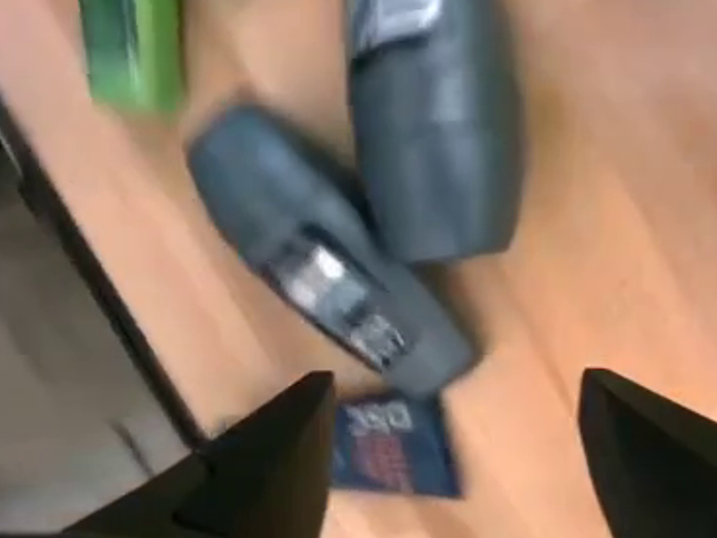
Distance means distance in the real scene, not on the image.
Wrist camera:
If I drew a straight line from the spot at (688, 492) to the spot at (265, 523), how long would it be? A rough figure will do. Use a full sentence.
Measured point to point, the spot at (688, 492) and the spot at (265, 523) are 5 centimetres apart.
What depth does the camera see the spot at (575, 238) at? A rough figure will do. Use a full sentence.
In camera coordinates, the spot at (575, 238) has a depth of 18 centimetres.
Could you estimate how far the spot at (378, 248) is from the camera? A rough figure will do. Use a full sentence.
The z-distance from the camera to the spot at (378, 248) is 19 centimetres.
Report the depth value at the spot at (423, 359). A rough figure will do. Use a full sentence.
From where the picture was taken, the spot at (423, 359) is about 20 centimetres away.
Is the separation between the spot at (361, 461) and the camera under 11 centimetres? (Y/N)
N
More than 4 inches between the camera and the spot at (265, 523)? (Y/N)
N
